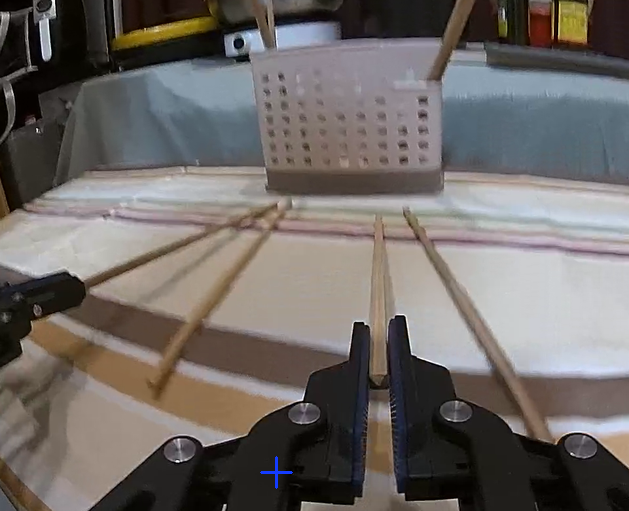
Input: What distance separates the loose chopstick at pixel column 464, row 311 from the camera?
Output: 21.2 centimetres
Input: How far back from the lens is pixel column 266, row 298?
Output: 25.3 centimetres
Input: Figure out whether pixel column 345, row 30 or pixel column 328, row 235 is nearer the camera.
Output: pixel column 328, row 235
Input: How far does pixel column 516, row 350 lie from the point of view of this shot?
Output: 18.0 centimetres
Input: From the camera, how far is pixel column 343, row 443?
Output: 7.3 centimetres
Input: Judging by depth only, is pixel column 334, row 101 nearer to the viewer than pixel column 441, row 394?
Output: no
